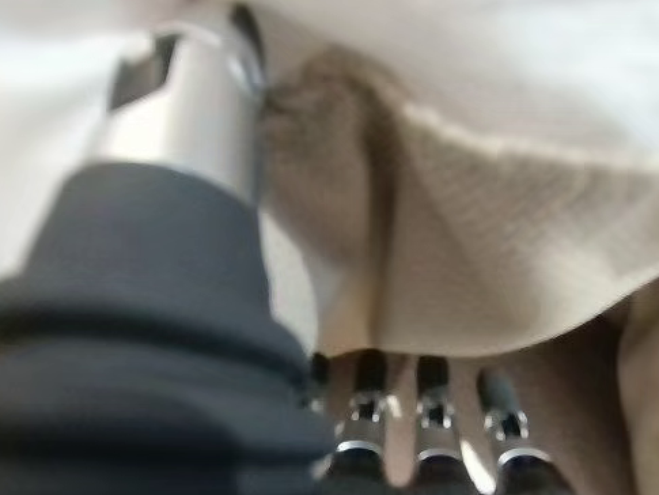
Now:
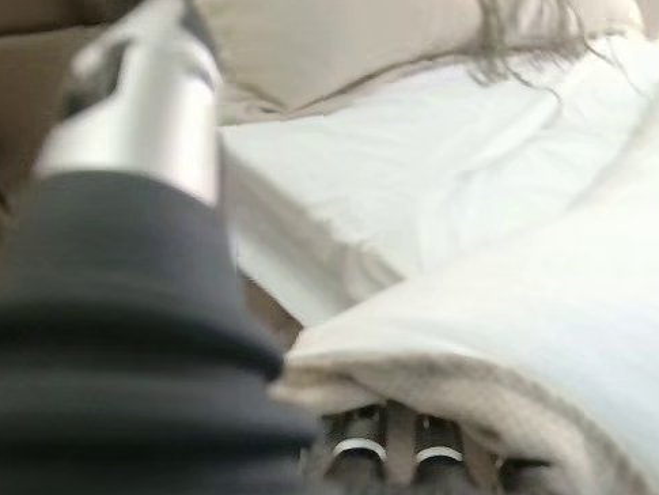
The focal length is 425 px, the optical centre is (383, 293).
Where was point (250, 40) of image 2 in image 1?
out of view
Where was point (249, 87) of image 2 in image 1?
out of view
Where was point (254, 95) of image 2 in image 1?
out of view
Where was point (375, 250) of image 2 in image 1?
out of view
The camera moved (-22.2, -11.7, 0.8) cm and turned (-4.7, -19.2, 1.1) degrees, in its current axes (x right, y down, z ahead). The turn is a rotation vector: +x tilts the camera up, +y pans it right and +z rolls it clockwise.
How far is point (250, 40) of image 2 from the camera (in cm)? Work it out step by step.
Match in image 1: out of view, so can't triangulate
Depth by eye ≈ 58.6 cm
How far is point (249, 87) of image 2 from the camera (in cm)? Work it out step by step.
Match in image 1: out of view, so can't triangulate
Depth by eye ≈ 58.7 cm
